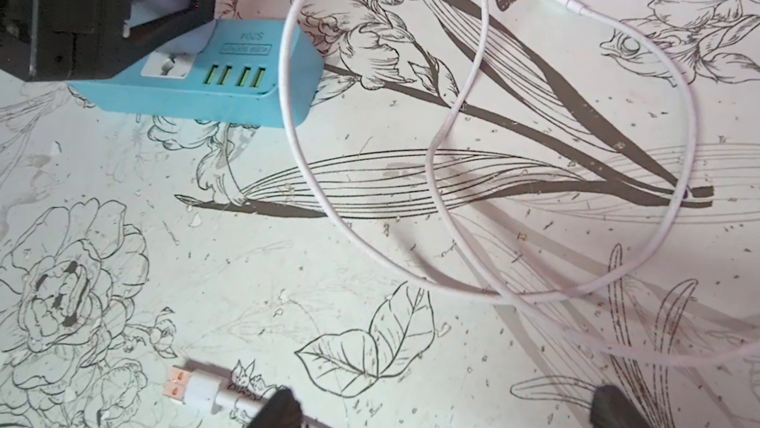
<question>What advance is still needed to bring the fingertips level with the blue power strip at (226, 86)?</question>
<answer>about 0.181m</answer>
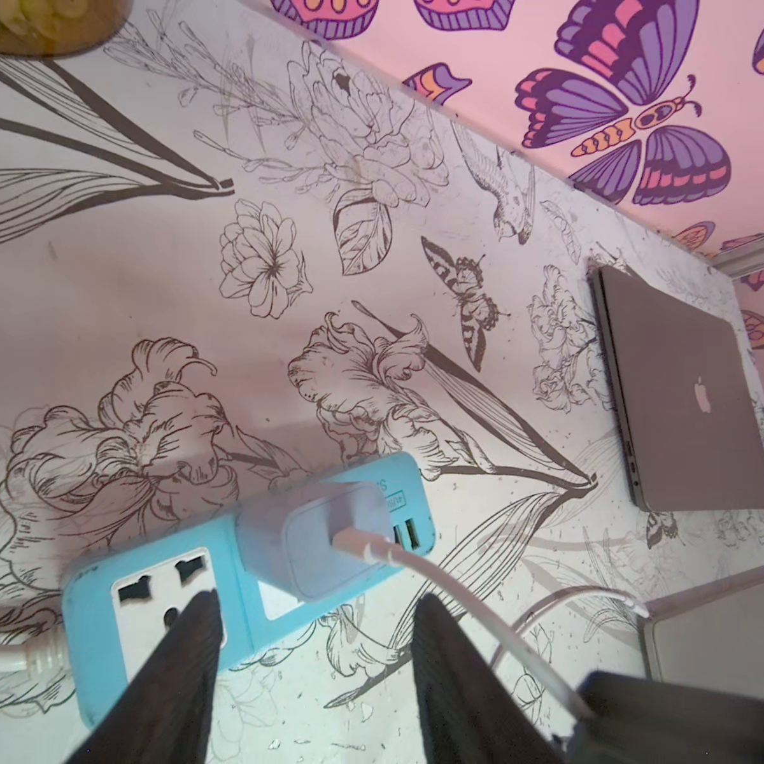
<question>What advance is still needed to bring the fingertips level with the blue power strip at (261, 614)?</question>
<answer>about 0.046m</answer>
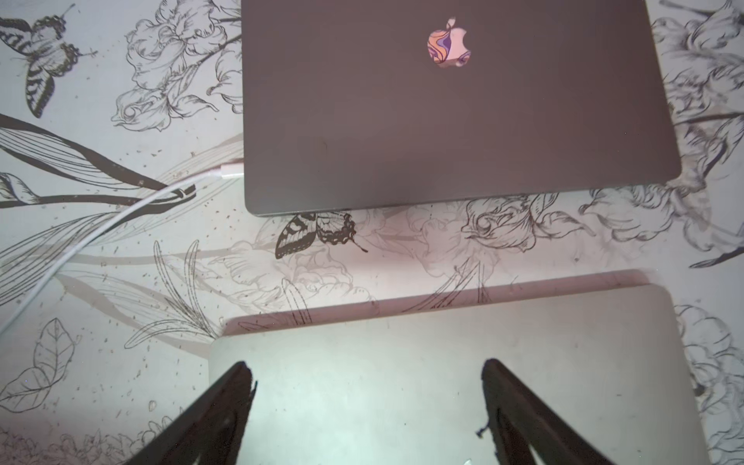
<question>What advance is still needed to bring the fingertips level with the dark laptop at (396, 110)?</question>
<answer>about 0.142m</answer>
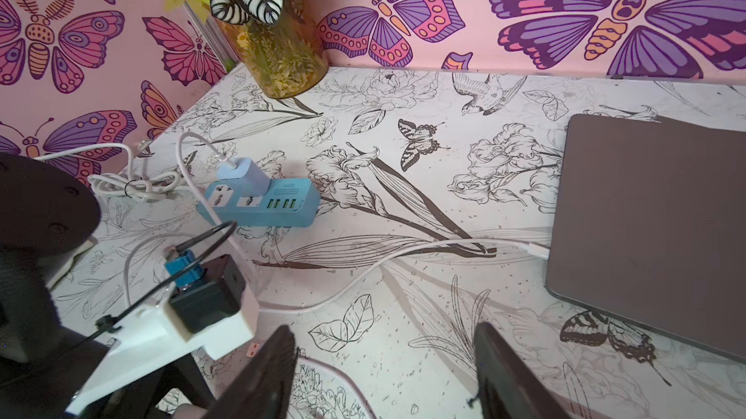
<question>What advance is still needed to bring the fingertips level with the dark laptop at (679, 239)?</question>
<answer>about 0.134m</answer>
